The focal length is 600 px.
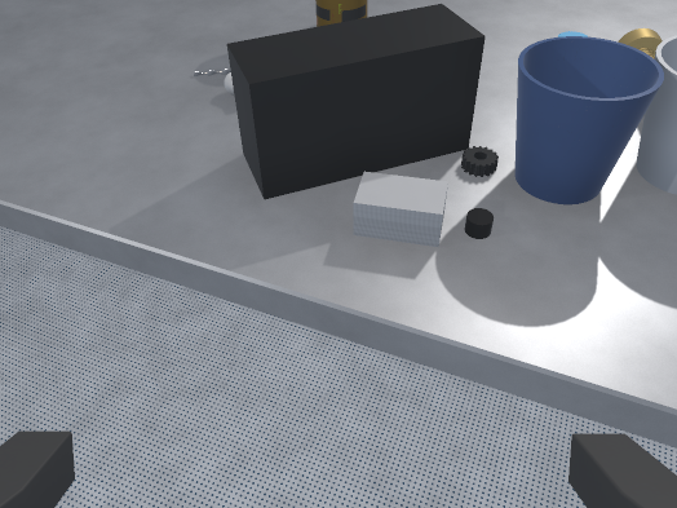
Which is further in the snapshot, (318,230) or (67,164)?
(67,164)

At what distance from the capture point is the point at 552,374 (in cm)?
31.9

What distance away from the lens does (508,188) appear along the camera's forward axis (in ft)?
1.407

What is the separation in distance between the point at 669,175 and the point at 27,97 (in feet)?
1.742

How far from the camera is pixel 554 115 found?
0.364 m

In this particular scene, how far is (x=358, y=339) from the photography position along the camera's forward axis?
36.5 centimetres

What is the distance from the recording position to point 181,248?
39.1cm

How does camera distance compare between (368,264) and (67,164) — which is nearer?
(368,264)

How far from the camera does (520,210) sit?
41.2 centimetres

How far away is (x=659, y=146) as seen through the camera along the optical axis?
0.406 meters

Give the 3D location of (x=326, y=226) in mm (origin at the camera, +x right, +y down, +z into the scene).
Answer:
(-8, -18, 403)

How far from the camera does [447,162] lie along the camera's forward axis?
0.453 meters

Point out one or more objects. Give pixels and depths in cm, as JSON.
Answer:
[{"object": "cup", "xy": [572, 127], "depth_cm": 36.4}, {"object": "cap", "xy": [478, 222], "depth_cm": 38.4}, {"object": "block", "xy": [399, 208], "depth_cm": 37.2}, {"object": "gear", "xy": [479, 160], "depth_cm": 43.6}]

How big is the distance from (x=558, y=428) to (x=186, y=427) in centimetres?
67.9

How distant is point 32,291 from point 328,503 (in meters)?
0.843

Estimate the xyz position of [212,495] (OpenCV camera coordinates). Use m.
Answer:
(-0.214, 0.410, 1.032)

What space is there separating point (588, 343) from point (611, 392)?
0.098ft
